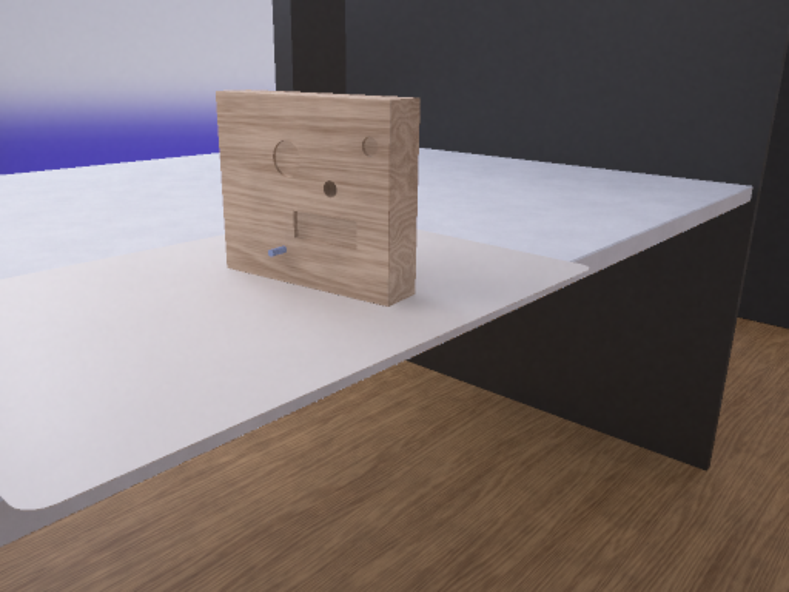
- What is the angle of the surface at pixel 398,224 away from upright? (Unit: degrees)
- About 0 deg
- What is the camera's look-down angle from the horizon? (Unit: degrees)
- About 19 deg
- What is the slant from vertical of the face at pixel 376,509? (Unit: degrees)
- About 90 deg
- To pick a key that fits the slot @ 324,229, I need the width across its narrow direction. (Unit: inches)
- About 1 in
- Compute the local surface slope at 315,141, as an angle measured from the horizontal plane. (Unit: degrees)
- About 90 deg
